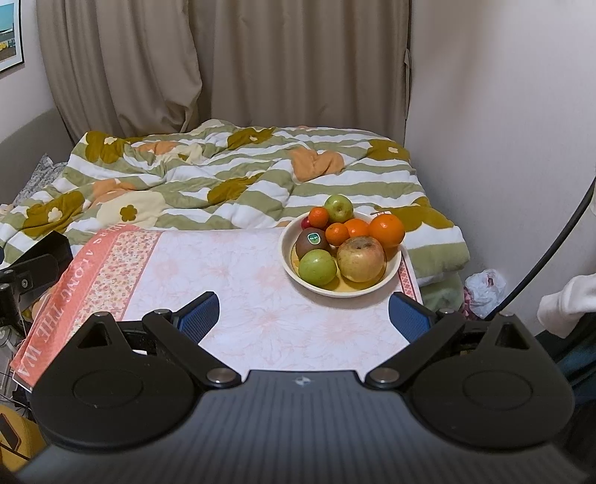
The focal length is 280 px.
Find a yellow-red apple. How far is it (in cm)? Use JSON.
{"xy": [360, 259], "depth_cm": 39.1}
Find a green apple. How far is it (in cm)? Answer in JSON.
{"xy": [317, 267], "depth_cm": 39.8}
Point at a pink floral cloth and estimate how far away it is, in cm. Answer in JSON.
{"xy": [242, 283], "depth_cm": 43.7}
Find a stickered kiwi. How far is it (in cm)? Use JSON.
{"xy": [312, 242], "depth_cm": 44.2}
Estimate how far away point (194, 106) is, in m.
1.339
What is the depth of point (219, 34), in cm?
111.1
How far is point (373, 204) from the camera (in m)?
0.871
